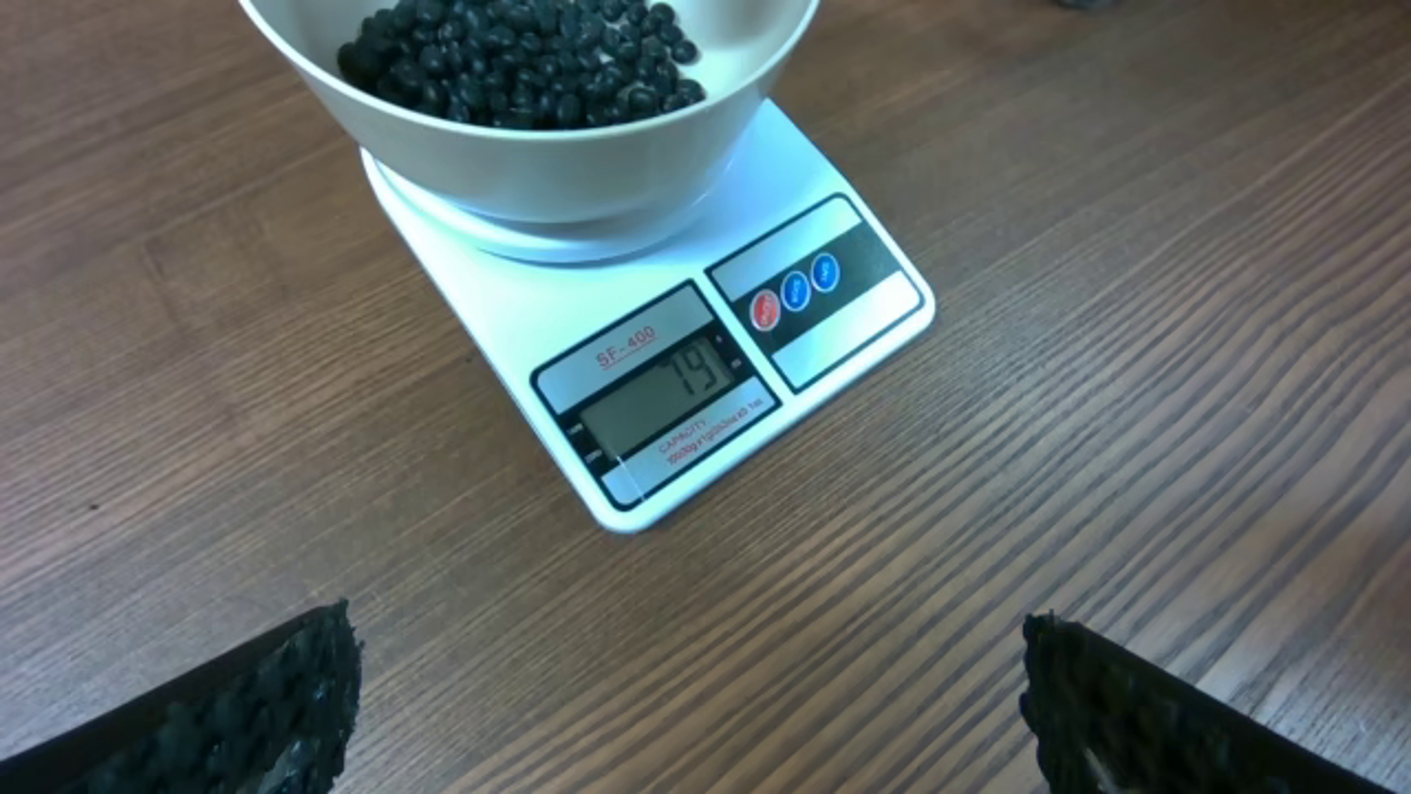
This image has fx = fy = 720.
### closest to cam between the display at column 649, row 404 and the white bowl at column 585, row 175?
white bowl

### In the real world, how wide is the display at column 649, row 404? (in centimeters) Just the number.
2.2

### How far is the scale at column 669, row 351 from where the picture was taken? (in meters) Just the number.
0.245

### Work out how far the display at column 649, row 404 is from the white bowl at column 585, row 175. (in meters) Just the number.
0.080

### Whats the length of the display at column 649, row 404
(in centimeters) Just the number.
5.0

